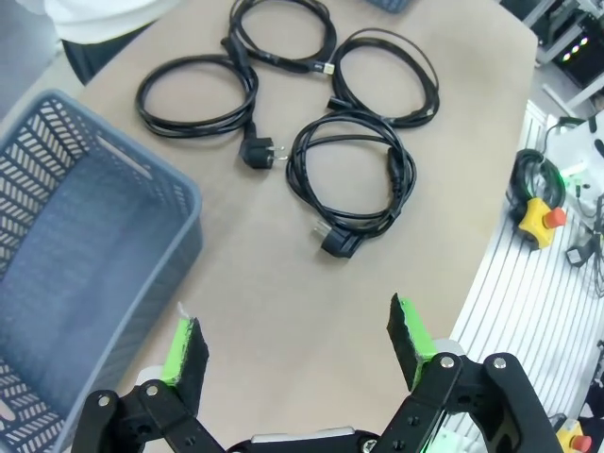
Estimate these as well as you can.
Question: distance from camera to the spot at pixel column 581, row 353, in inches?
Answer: The depth is 22.9 in.

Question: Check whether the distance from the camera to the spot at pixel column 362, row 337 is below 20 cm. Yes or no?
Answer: no

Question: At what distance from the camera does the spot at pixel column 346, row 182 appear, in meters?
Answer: That's 0.416 m.

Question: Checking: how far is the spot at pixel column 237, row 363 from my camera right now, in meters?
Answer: Somewhere near 0.344 m.

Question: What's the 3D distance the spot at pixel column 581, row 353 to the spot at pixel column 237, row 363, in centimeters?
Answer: Just about 78.8 cm.

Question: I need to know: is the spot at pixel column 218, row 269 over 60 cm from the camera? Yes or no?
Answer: no

